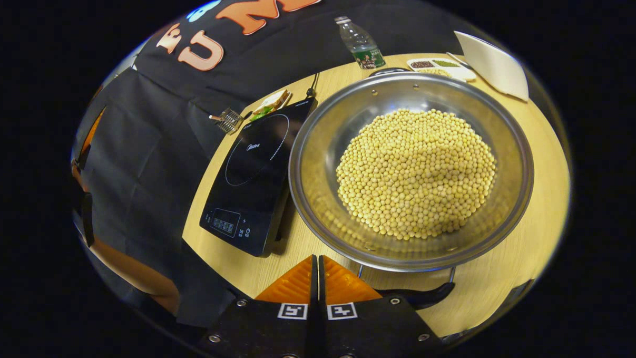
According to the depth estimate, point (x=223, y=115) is 21 in from the camera.
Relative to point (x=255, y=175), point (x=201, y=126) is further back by 20 in.
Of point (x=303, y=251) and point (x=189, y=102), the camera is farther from point (x=189, y=102).
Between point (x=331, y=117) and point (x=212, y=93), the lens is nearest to point (x=331, y=117).
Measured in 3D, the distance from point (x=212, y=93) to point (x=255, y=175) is 31 in.
